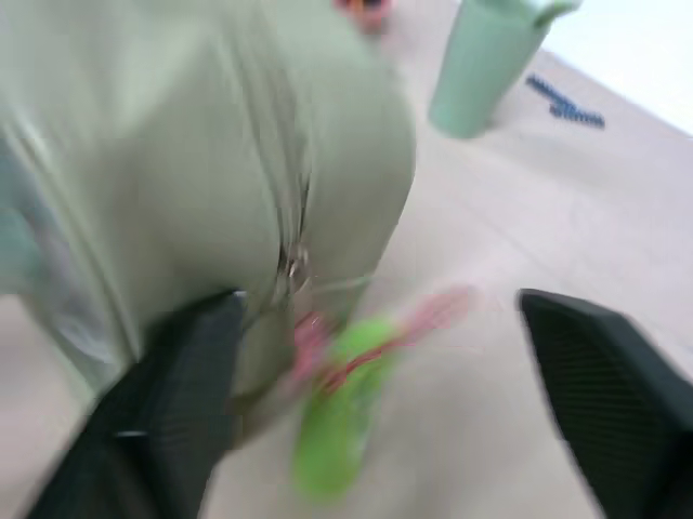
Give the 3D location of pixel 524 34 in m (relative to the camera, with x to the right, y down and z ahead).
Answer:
(0.134, -0.166, 0.313)

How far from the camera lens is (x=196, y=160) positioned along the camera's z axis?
3.28 inches

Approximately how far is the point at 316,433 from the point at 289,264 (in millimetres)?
101

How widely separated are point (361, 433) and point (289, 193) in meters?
0.131

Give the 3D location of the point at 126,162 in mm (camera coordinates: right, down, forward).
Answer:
(-37, -17, 73)

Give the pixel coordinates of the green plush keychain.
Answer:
(337, 421)

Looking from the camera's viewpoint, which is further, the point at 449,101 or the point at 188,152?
the point at 449,101

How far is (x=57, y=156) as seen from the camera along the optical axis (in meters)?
0.066

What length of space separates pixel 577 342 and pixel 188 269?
76 mm

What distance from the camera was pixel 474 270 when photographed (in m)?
0.277

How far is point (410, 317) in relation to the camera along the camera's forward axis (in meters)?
0.240

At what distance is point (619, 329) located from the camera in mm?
73

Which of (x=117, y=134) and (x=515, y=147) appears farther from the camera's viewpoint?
(x=515, y=147)

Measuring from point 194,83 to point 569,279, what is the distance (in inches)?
11.26

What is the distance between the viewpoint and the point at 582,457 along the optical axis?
7.7 cm

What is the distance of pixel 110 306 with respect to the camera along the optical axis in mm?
76

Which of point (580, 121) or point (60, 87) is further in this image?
point (580, 121)

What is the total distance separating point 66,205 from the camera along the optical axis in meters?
0.066
